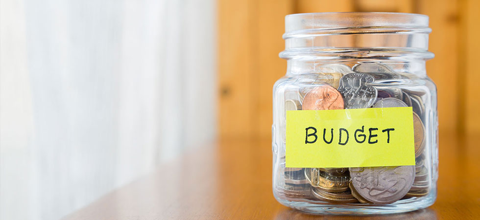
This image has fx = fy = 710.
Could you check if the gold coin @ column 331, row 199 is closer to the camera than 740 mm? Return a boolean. True
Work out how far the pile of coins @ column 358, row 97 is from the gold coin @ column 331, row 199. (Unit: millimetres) Roughly 47 mm
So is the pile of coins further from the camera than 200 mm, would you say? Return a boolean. True
